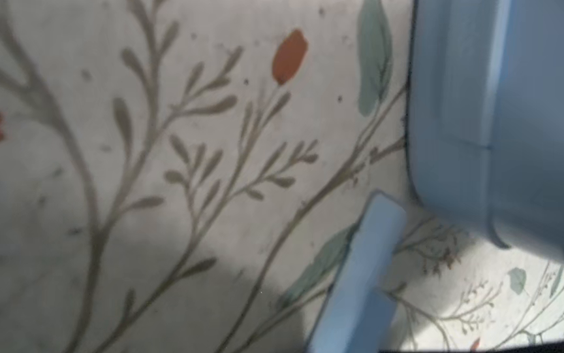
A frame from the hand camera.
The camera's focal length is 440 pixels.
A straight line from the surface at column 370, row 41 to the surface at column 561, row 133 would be 4cm long.
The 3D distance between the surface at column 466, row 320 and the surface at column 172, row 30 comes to 15cm.
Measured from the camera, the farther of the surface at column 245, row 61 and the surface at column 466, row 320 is the surface at column 466, row 320.
